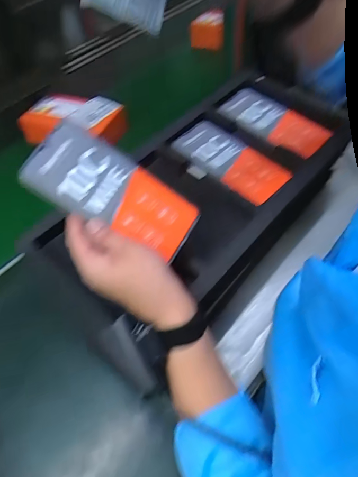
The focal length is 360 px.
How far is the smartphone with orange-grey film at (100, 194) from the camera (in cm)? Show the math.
Edge pixels: (35, 148), (185, 238)
Actual size ≈ 17.9 cm
Size in the image = √((185 - 35)² + (238 - 148)²) = 175 px
Depth = focal length · actual size / size in the image = 360 · 17.9 / 175 = 36.8 cm
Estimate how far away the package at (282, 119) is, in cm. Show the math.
Edge pixels: (228, 99), (320, 147)
Actual size ≈ 16.3 cm
Size in the image = √((320 - 228)² + (147 - 99)²) = 104 px
Depth = focal length · actual size / size in the image = 360 · 16.3 / 104 = 56.4 cm
